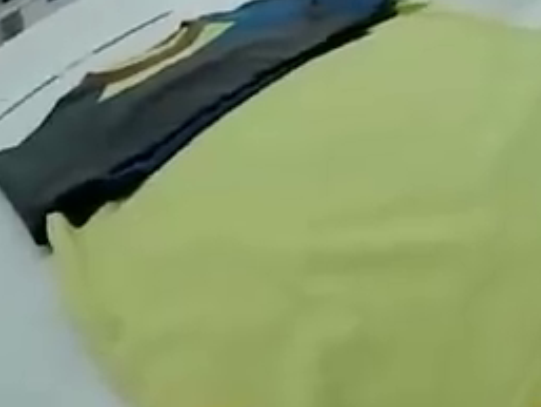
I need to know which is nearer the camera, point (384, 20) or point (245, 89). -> point (245, 89)
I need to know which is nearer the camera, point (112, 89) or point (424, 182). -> point (424, 182)
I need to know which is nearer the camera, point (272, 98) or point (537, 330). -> point (537, 330)
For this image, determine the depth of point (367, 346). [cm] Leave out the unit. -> 13.5
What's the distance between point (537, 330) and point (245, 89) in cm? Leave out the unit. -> 22.9
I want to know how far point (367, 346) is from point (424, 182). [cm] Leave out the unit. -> 8.4
